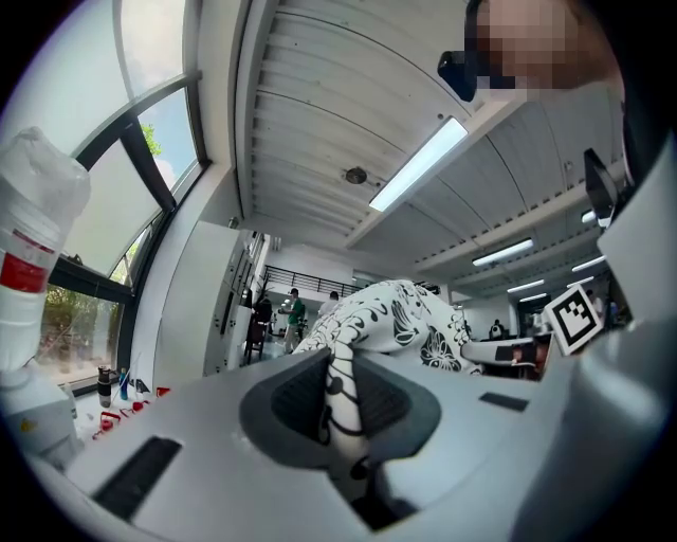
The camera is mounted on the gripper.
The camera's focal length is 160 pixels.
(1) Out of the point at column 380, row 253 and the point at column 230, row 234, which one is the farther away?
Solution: the point at column 380, row 253
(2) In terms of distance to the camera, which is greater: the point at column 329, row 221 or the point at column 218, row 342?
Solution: the point at column 329, row 221
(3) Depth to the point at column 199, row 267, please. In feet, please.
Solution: 3.4 feet
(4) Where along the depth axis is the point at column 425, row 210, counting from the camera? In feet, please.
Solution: 6.7 feet
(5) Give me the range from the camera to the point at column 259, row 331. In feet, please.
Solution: 8.3 feet
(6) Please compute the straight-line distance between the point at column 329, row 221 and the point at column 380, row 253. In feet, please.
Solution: 4.4 feet
